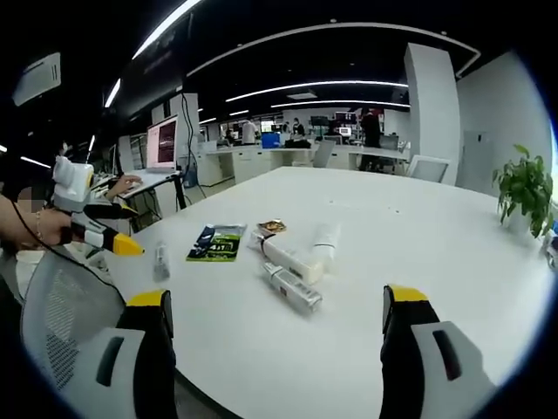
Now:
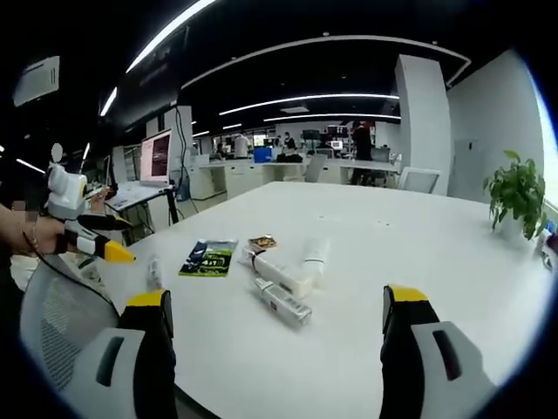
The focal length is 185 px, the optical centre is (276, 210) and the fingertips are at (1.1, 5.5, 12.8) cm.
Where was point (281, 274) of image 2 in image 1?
[291, 259]
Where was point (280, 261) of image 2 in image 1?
[290, 246]
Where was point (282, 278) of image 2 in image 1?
[292, 263]
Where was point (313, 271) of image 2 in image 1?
[323, 256]
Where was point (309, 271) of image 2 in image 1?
[320, 255]
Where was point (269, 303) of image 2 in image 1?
[279, 288]
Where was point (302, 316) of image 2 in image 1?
[313, 302]
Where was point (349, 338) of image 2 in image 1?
[359, 325]
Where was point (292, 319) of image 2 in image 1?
[302, 305]
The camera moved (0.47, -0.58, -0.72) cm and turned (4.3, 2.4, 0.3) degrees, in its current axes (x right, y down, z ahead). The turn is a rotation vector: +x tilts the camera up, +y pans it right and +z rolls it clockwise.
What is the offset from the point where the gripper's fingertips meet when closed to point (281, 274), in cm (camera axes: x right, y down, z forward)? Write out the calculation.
In image 1: (291, 259)
Lens distortion: small
Corrected for the turn = (291, 259) rotated by (-4.3, -2.4, -0.3) degrees = (284, 274)
Disparity in x = 284 - 281 = 3 px, too small to triangulate
Depth ~ 29.4 cm
Right of the camera ~ 0.8 cm
Down from the camera ~ 10.7 cm
Offset = (right, down, depth) - fingertips = (0.8, 10.7, 29.4) - (1.1, 5.5, 12.8) = (-0.3, 5.2, 16.6) cm
Is that point where the fingertips would close? no
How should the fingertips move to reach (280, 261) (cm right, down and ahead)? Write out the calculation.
In image 1: (290, 246)
Lens distortion: small
Corrected for the turn = (290, 246) rotated by (-4.3, -2.4, -0.3) degrees = (283, 260)
Disparity in x = 283 - 280 = 3 px, too small to triangulate
Depth ~ 32.7 cm
Right of the camera ~ 0.7 cm
Down from the camera ~ 9.3 cm
Offset = (right, down, depth) - fingertips = (0.7, 9.3, 32.7) - (1.1, 5.5, 12.8) = (-0.4, 3.8, 19.9) cm
Is that point where the fingertips would close? no
